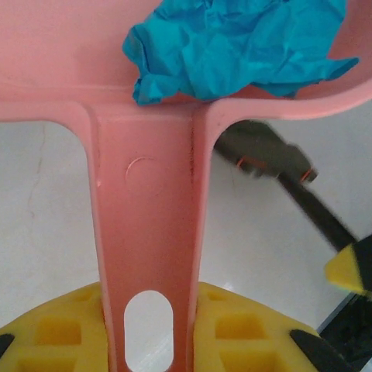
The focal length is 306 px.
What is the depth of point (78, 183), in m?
0.377
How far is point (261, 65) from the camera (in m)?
0.075
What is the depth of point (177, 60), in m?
0.074
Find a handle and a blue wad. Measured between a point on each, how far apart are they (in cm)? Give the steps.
Handle: pixel (146, 232), depth ≈ 7.2 cm
Blue wad: pixel (232, 46), depth ≈ 7.5 cm
Gap across the image ≈ 5.0 cm
Depth gap = 7.5 - 7.2 = 0.3 cm
Straight-line distance = sqrt(gap across the image^2 + depth gap^2) = sqrt(5.0^2 + 0.3^2) = 5.0 cm
